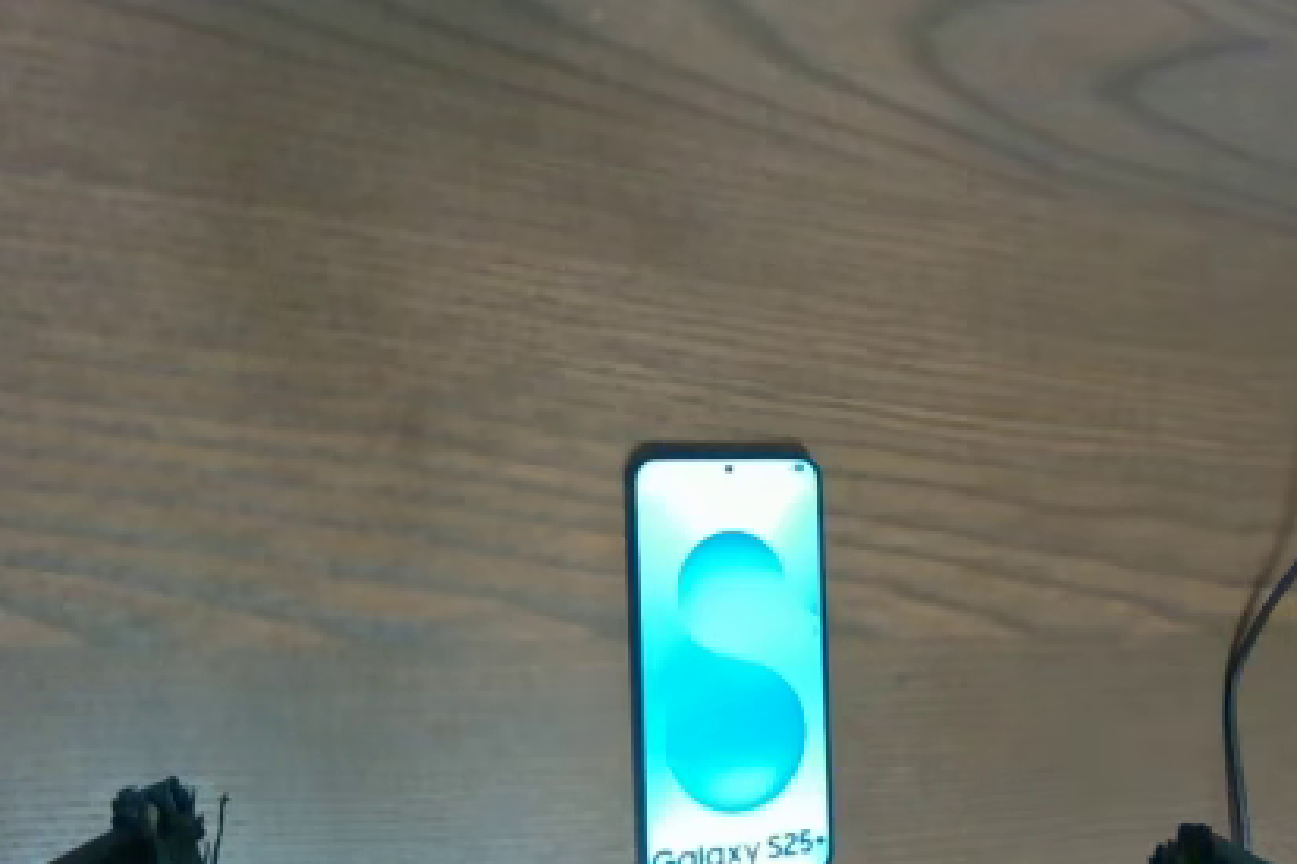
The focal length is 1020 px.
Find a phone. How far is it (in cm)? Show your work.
Location: (723, 538)
Edge pixels: (631, 671), (826, 664)
Apparent size = √((826 - 631)² + (671 - 664)²) = 195 px
True size ≈ 7.5 cm
Distance from the camera = focal length × true size / apparent size = 1020 × 7.5 / 195 = 39.2 cm
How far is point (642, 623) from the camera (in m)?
0.362
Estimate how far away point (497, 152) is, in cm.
35.6
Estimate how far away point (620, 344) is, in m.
0.370
